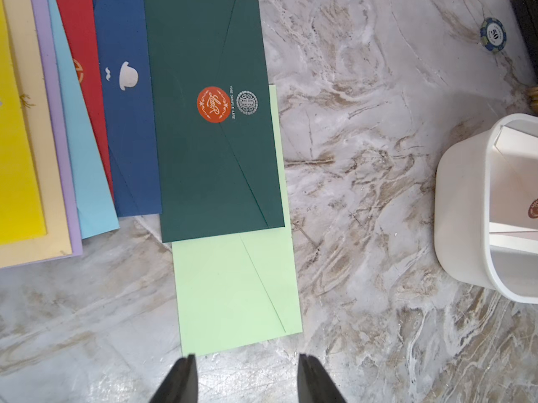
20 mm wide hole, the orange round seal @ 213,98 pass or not no
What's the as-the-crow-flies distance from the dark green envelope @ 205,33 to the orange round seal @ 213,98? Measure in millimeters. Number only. 56
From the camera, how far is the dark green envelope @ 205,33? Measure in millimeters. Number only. 255
